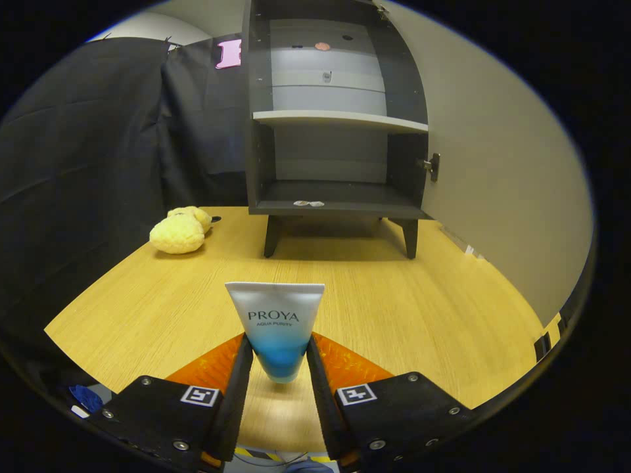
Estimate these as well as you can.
the point at (246, 162) distance to camera = 339 mm
the point at (385, 276) vs the point at (249, 229) nearer camera = the point at (385, 276)
deeper of the point at (427, 225) and the point at (449, 199) = the point at (427, 225)
distance from camera to the point at (440, 169) = 311 mm
camera range to the point at (291, 170) = 605 mm
3D dist the point at (385, 276) to the point at (291, 170) = 425 mm
the point at (249, 229) → the point at (449, 199) length = 485 mm
